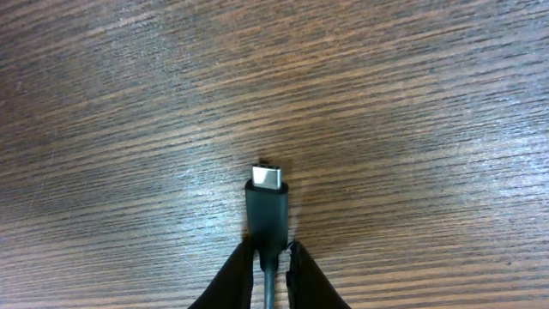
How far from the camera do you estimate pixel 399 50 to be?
0.061 metres

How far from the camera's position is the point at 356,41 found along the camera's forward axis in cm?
6.1

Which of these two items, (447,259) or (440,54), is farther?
(447,259)

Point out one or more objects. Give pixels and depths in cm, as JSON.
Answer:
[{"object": "black connector", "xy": [267, 206], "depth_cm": 8.2}]

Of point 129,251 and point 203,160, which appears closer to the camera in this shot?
point 203,160

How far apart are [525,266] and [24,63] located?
0.158 metres

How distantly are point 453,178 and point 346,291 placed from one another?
5.6cm

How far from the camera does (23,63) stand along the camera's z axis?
0.071 m

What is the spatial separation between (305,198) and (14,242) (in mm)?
114

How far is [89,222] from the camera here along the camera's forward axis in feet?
0.319

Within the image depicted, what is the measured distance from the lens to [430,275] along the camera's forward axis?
3.74 inches

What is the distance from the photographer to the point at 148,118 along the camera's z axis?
7.5 cm

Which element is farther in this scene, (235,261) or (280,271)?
(280,271)

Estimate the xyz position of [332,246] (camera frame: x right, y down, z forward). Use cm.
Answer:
(2.0, 3.1, 9.3)

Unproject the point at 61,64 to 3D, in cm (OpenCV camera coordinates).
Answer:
(-5.3, -2.3, 7.0)

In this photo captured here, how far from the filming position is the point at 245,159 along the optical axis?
7.9 cm

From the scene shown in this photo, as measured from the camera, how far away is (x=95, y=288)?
11.7cm
